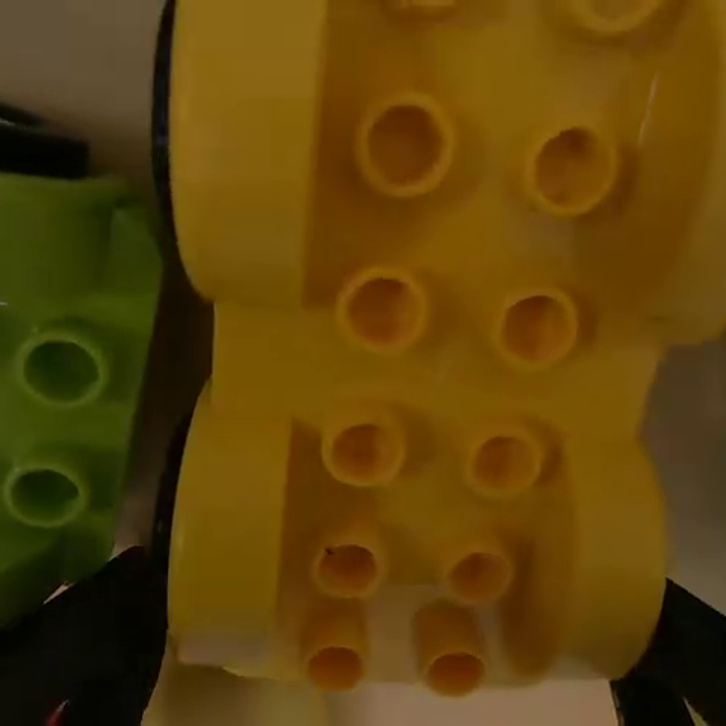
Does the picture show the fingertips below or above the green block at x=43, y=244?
Below.

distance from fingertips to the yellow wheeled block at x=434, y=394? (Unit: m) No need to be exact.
0.04 metres.

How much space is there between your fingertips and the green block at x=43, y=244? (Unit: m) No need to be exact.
0.07 metres.

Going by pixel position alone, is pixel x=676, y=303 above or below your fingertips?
Above.

